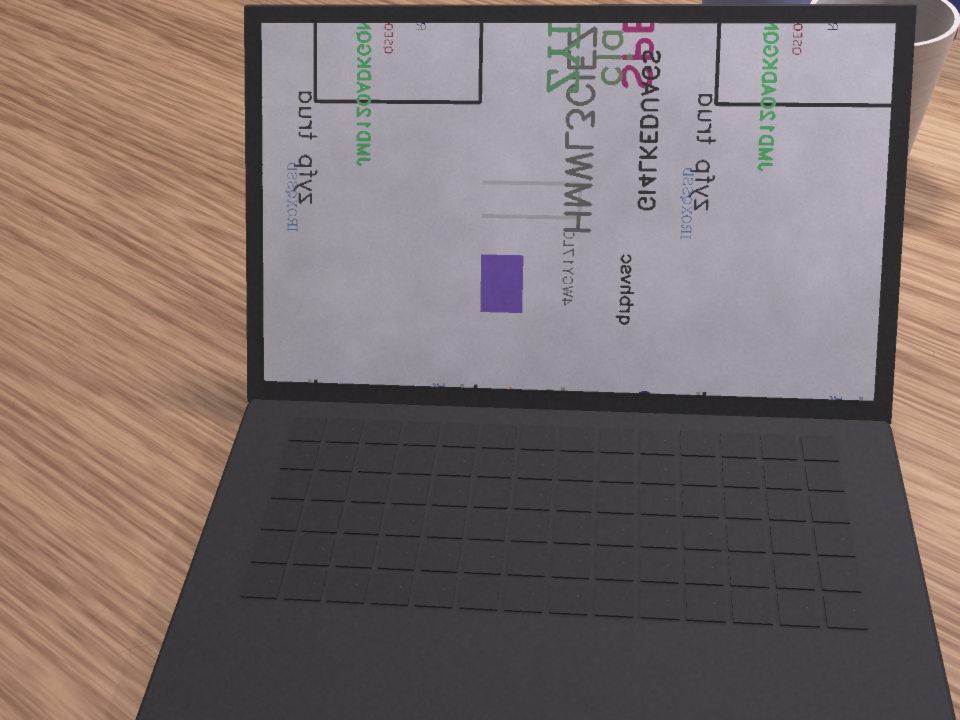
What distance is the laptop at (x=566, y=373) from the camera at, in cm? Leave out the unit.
59.4
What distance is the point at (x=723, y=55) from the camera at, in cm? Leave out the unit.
56.7
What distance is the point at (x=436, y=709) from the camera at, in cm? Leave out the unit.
47.3
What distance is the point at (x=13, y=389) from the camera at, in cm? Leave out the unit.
64.7
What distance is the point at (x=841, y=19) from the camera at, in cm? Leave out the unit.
56.0
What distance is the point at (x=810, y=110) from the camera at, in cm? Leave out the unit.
56.6
